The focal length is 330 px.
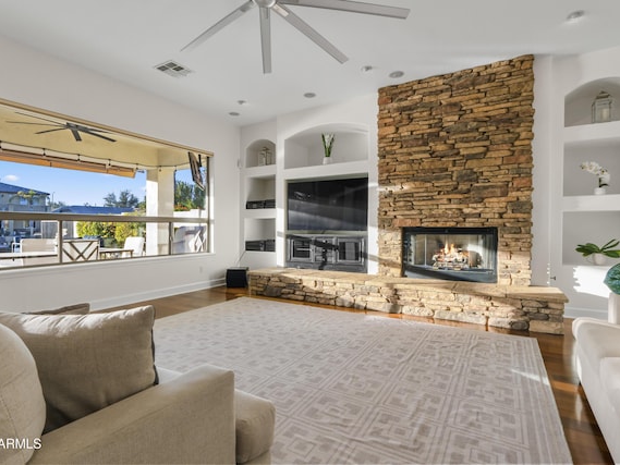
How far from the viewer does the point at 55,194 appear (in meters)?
3.99

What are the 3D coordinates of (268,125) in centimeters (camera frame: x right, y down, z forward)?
(-74, -191, 596)

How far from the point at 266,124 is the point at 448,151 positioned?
3219mm

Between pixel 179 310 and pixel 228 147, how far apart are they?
318 centimetres

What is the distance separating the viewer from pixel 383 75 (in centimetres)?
421

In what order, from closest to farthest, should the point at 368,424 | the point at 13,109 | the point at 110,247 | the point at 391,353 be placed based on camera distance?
the point at 368,424
the point at 391,353
the point at 13,109
the point at 110,247

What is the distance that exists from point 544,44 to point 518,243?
2.15 meters

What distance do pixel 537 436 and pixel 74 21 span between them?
4.61m

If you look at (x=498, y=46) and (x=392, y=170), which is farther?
(x=392, y=170)

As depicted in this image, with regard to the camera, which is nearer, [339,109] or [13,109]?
[13,109]

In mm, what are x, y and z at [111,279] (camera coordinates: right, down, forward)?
(-2558, 603, 4302)

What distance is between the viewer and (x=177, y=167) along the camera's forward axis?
542 centimetres

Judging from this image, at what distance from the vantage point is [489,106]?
13.2 ft

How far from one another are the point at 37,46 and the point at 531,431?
525cm

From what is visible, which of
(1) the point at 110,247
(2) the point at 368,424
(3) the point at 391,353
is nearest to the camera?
(2) the point at 368,424

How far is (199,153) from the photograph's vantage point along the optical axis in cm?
556

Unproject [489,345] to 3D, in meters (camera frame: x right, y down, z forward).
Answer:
(1.55, 0.97, 2.86)

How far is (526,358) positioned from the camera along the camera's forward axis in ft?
8.44

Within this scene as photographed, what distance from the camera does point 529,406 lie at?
188cm

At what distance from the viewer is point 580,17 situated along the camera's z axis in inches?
119

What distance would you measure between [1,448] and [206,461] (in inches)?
18.5

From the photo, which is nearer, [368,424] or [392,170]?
[368,424]

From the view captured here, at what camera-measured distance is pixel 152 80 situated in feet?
14.0
